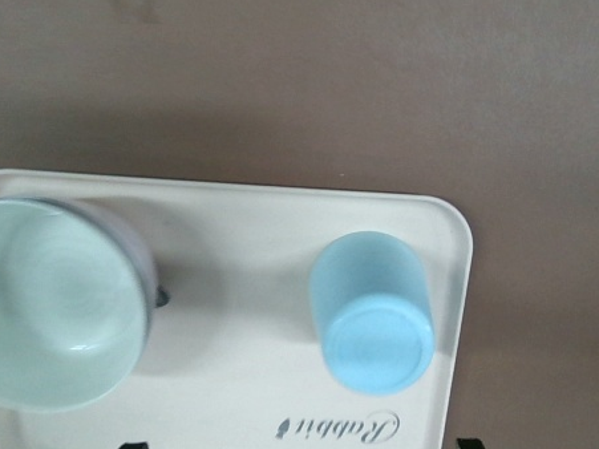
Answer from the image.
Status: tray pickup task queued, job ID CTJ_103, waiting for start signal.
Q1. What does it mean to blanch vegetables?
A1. Boil them briefly, then cool them quickly

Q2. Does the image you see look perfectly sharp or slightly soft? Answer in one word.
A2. Soft

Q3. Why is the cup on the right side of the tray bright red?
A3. The cup on the right side of the tray is light blue, not red.

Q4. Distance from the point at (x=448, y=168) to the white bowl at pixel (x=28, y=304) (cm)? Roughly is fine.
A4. Around 27 cm.

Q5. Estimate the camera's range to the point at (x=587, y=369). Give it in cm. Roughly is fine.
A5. Around 34 cm.

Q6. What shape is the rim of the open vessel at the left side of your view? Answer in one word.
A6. Round

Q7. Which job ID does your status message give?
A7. CTJ_103

